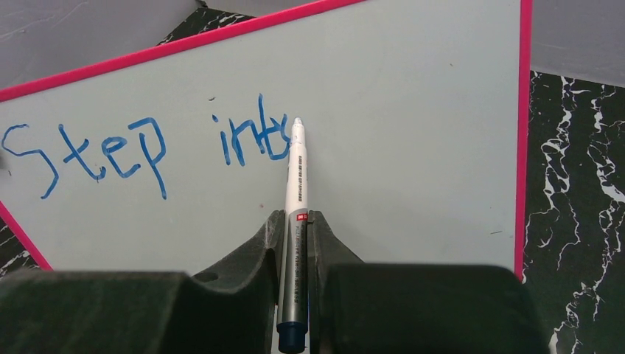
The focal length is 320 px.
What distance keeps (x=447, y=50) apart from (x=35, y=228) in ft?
0.94

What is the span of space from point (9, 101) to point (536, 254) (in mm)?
445

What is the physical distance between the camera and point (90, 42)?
58.9cm

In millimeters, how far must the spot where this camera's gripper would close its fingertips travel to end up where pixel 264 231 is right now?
37

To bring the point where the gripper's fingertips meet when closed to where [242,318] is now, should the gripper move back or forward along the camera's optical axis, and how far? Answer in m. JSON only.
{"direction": "back", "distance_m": 0.093}

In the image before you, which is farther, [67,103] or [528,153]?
[528,153]

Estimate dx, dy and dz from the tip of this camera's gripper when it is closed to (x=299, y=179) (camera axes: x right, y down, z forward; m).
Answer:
(0.002, -0.018, 0.001)

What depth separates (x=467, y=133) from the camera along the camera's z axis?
197 millimetres

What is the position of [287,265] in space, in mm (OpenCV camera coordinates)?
(-9, 31, 116)

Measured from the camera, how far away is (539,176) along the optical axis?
36.8 centimetres

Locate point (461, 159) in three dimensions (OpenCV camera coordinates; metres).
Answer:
(0.095, -0.013, 0.203)

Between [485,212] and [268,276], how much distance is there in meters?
0.18

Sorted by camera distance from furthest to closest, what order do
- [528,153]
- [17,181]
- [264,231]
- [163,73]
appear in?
[528,153], [17,181], [163,73], [264,231]

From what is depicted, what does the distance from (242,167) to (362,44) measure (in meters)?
0.10

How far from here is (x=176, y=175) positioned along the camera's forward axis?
8.03 inches

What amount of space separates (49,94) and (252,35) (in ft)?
0.40

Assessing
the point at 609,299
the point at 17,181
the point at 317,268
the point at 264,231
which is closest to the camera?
the point at 317,268

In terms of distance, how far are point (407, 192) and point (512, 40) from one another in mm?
106

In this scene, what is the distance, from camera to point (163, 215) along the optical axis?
21.4 cm

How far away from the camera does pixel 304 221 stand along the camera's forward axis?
133 millimetres

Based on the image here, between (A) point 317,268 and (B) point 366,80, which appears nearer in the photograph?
(A) point 317,268

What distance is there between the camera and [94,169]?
0.656 ft

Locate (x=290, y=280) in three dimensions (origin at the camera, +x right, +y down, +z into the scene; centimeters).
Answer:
(-0.8, 3.5, 11.0)

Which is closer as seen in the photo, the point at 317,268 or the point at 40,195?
the point at 317,268

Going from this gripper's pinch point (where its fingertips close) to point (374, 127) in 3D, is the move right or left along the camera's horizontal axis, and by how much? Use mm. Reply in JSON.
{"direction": "right", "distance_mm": 46}

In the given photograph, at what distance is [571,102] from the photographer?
0.42 m

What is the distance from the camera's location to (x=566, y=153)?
0.38 meters
